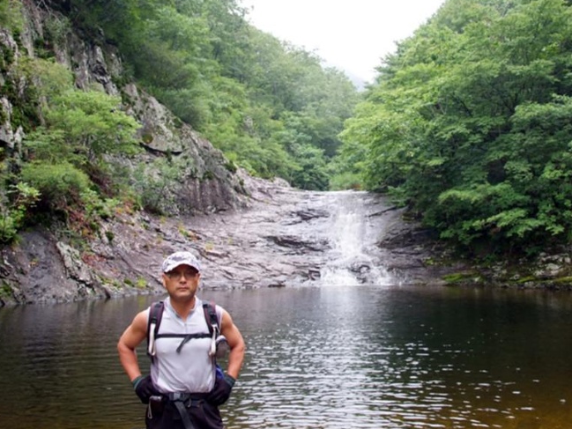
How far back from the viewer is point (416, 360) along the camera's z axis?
10.5m

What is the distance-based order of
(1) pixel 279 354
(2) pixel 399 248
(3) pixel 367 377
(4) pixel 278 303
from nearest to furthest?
(3) pixel 367 377 < (1) pixel 279 354 < (4) pixel 278 303 < (2) pixel 399 248

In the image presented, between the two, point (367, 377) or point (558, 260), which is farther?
point (558, 260)

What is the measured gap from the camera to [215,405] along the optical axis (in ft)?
13.3

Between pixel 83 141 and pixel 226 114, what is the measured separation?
79.1ft

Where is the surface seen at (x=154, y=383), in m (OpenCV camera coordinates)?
(-0.82, 1.07, 4.03)

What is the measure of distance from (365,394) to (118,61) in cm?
3082

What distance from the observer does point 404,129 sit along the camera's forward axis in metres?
28.4

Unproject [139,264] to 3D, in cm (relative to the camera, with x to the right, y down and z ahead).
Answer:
(-582, 199, 2528)

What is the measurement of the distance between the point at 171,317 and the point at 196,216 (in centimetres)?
2875

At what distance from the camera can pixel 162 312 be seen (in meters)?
4.07

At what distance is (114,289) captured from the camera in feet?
75.6

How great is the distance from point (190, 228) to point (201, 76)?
1535cm

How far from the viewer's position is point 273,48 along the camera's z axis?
236ft

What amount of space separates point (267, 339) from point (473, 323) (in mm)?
5179

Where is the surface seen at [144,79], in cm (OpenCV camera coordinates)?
(-855, -827, 3780)

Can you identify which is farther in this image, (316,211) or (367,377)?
(316,211)

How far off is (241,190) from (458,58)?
15293 mm

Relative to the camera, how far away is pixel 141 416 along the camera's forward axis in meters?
7.75

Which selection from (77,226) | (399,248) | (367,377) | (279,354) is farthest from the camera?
(399,248)

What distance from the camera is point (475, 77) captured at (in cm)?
2524

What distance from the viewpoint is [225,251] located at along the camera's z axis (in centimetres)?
2911

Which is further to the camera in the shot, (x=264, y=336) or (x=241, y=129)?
(x=241, y=129)
